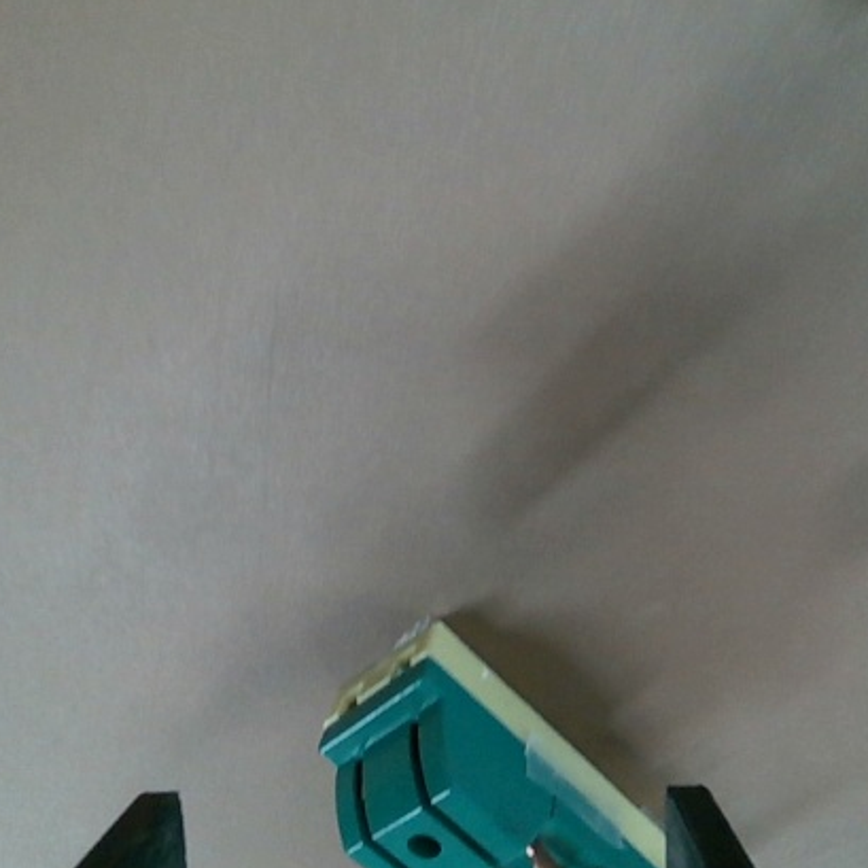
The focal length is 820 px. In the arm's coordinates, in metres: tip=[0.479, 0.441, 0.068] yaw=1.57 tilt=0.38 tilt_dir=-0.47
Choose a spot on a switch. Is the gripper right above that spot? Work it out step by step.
Switch: pixel (476, 807)
Where the gripper would land: (483, 610)
Offset right in the image ≈ 0.005 m
Offset up in the image ≈ -0.027 m
Image right, in the arm's axes = (cos(yaw), sin(yaw)) = (cos(1.57), sin(1.57)) = (0.001, 1.000)
Image up, in the arm's axes = (-sin(yaw), cos(yaw)) = (-1.000, 0.001)
Move = offset right × image right + offset up × image up = 0.005 × (0.001, 1.000) + (-0.027) × (-1.000, 0.001) = (0.027, 0.005) m
Target = tip + move = (0.479, 0.441) + (0.027, 0.005) = (0.506, 0.446) m
Distance to move = √(0.027² + 0.005²) = 0.027 m
Lined up (within 0.02 m)? 0.027 ≥ 0.02, so no
